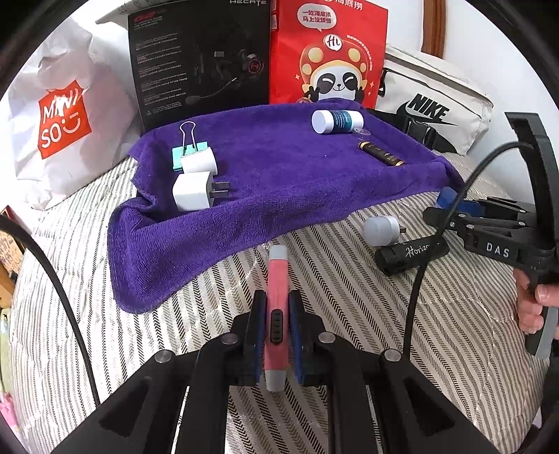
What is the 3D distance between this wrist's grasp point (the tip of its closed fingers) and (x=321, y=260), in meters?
0.042

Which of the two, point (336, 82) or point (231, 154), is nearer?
point (231, 154)

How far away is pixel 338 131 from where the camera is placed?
10.70 inches

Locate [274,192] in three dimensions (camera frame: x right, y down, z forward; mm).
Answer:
(-1, -31, 133)

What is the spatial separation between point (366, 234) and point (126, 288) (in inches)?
6.89

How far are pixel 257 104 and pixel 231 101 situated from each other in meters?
0.044

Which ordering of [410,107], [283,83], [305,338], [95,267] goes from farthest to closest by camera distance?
1. [410,107]
2. [283,83]
3. [95,267]
4. [305,338]

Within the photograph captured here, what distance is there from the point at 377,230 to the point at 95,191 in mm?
324

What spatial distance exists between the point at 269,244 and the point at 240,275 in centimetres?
3.1

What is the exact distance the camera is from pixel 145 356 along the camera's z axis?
9.9cm

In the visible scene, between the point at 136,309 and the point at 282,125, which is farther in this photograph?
the point at 282,125

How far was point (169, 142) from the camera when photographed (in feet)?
0.747

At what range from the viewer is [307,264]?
145 millimetres

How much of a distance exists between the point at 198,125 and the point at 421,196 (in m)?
0.291

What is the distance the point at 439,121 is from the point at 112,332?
588 mm

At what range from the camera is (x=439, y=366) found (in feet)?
0.300

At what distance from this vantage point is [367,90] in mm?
316

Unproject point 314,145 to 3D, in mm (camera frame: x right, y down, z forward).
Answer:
(50, -124, 249)

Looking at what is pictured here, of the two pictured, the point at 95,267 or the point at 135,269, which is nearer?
the point at 135,269

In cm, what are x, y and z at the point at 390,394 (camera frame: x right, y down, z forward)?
(3.7, 4.9, 4.9)

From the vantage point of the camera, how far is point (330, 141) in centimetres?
26.0

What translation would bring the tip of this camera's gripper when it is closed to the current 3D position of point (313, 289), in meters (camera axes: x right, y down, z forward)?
(0.024, -0.005, 0.002)

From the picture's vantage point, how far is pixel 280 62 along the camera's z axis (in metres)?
0.241

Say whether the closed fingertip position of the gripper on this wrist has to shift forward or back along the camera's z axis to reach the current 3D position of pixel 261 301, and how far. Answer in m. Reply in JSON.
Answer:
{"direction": "back", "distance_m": 0.024}

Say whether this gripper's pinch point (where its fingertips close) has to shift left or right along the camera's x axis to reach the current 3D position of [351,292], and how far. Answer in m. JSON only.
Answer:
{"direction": "right", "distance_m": 0.049}

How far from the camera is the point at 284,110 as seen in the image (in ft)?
0.899

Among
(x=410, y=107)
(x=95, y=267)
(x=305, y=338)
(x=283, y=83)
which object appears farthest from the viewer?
(x=410, y=107)
